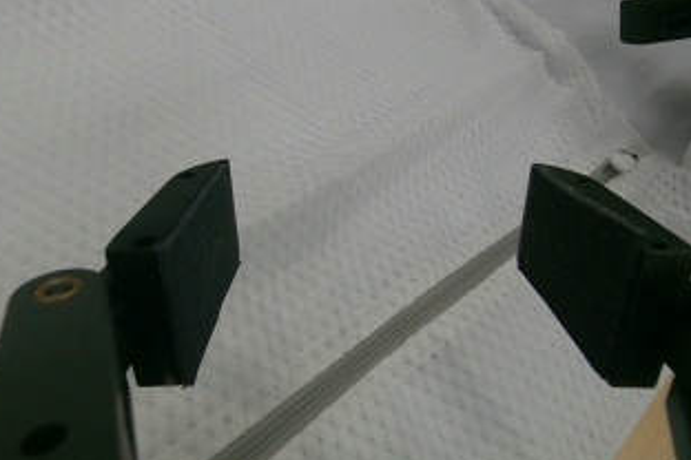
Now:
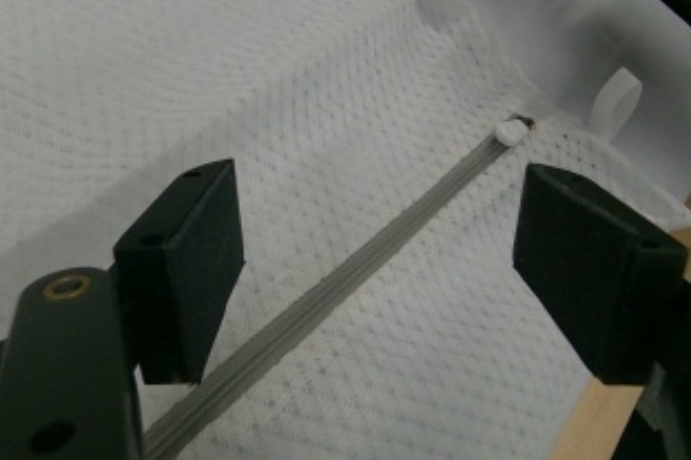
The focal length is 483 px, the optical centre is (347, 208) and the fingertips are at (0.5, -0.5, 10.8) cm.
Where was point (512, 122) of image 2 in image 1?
[622, 154]
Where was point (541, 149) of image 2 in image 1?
[644, 178]
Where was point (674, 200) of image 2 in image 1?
out of view
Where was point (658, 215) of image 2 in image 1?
out of view
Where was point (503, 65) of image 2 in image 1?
[611, 113]
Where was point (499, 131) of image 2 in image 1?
[613, 159]
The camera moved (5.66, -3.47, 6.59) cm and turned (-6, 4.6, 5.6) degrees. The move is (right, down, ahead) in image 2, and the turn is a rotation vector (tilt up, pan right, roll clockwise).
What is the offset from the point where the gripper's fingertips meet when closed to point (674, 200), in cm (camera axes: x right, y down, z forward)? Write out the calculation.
In image 1: out of view, so can't triangulate
Estimated depth: about 20.1 cm
Right of the camera: about 13.8 cm
Down from the camera: about -0.3 cm
From the fingertips = (right, down, depth) - fingertips = (13.8, -0.3, 20.1) - (0.5, -0.5, 10.8) = (13.3, 0.2, 9.3) cm
Between the fingers? no
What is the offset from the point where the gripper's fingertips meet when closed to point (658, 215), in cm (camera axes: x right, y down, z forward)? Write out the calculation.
In image 1: out of view, so can't triangulate
Estimated depth: about 20.0 cm
Right of the camera = (x - centre x) * depth / focal length = (658 - 347) * 20.0 / 483 = 12.9 cm
Down from the camera = (y - centre y) * depth / focal length = (215 - 208) * 20.0 / 483 = 0.3 cm
From the fingertips = (right, down, depth) - fingertips = (12.9, 0.3, 20.0) - (0.5, -0.5, 10.8) = (12.4, 0.8, 9.2) cm
Between the fingers? no
